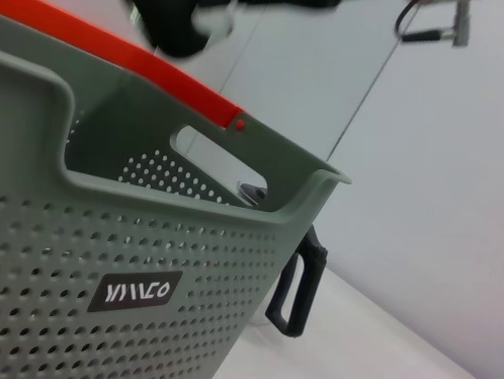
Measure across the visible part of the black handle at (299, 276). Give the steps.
Actual size ≈ 9.9 cm
Endpoints: (281, 332), (314, 232)
Size in pixels = √((314 − 281)² + (332 − 232)²) = 105 px
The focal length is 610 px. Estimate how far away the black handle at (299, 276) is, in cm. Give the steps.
Distance = focal length × actual size / size in pixels = 610 × 9.9 / 105 = 57.5 cm
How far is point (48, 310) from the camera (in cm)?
26.9
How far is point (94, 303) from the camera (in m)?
0.288
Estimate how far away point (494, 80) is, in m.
0.881
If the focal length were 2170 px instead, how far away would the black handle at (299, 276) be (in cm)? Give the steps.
Distance = focal length × actual size / size in pixels = 2170 × 9.9 / 105 = 204.6 cm
